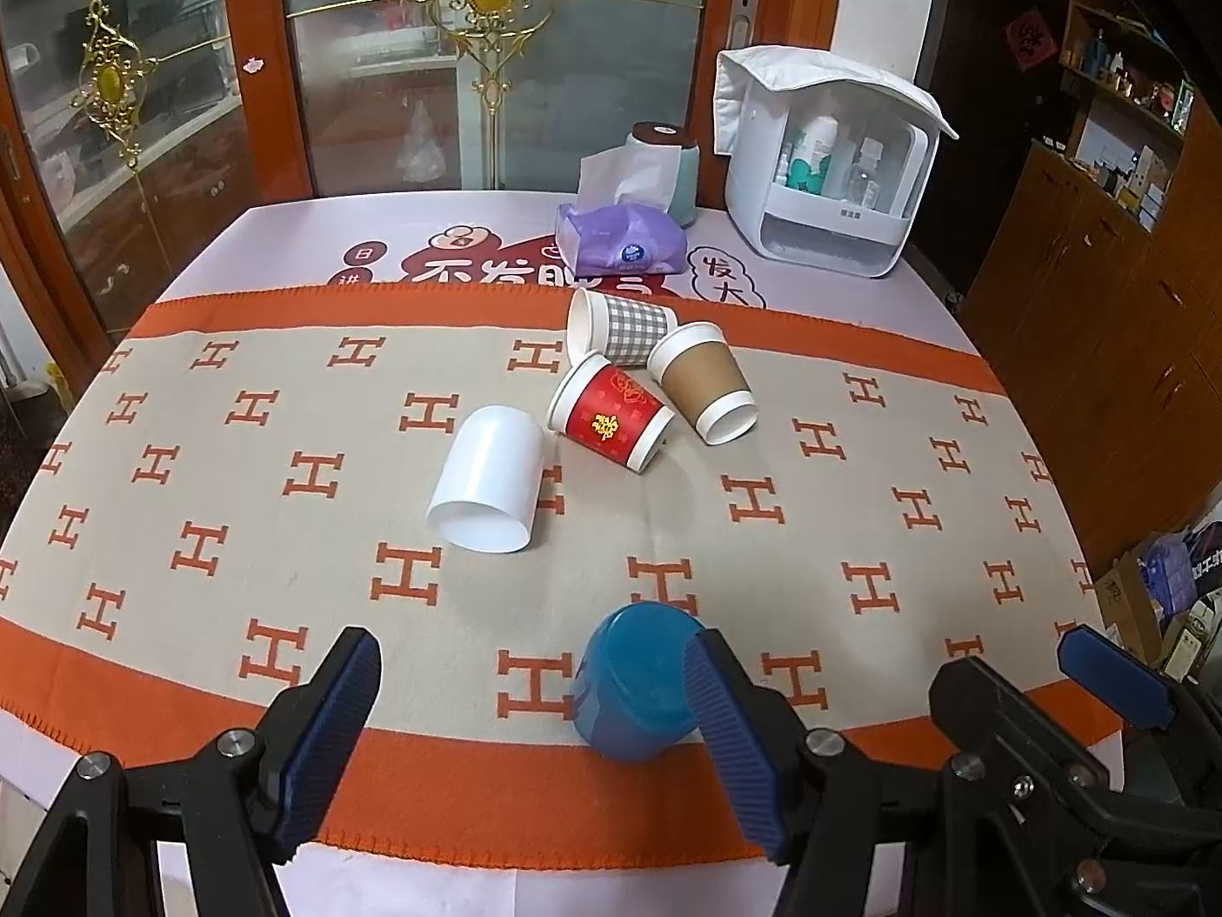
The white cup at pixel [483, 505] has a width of 6.8 cm.
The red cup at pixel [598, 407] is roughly 8.5 cm across.
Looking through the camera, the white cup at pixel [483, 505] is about 34.0 cm away.
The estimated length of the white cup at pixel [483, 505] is 10.7 cm.
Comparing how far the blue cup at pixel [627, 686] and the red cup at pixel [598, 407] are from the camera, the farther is the red cup.
